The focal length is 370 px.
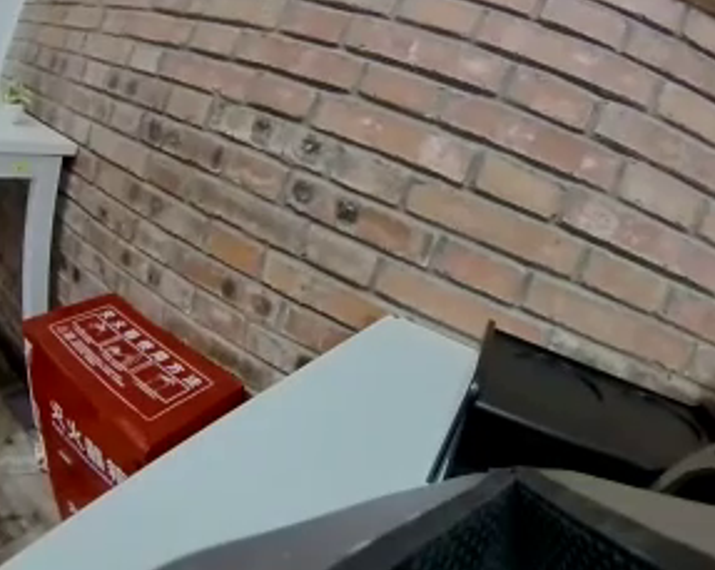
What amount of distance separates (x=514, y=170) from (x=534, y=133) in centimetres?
5.3

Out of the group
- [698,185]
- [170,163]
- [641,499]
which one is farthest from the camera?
[170,163]

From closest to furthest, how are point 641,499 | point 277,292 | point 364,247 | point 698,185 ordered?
point 641,499
point 698,185
point 364,247
point 277,292

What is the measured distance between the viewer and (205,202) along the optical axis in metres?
0.628

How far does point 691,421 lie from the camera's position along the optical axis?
0.240 metres

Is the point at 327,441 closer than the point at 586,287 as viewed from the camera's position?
Yes

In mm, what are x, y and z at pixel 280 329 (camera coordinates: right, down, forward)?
(-117, 67, 596)

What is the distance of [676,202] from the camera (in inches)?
12.90

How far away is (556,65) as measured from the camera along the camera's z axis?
37.1 centimetres

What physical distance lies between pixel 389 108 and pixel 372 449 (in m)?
0.407

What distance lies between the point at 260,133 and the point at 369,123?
179 millimetres

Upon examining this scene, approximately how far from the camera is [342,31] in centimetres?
49.0

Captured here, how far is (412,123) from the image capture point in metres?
0.464

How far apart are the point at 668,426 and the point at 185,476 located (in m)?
0.352

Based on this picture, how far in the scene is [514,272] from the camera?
43.1 centimetres

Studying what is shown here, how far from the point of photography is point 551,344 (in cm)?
42.3

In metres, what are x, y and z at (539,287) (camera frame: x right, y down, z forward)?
(0.218, 0.004, 0.420)

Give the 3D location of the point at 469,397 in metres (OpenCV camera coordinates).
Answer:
(0.063, 0.067, 0.211)

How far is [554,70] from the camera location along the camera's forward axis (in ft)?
1.224

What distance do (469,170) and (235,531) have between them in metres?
0.420

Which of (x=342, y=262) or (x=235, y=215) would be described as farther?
(x=235, y=215)

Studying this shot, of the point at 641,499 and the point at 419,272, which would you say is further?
the point at 419,272

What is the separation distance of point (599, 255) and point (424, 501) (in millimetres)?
403
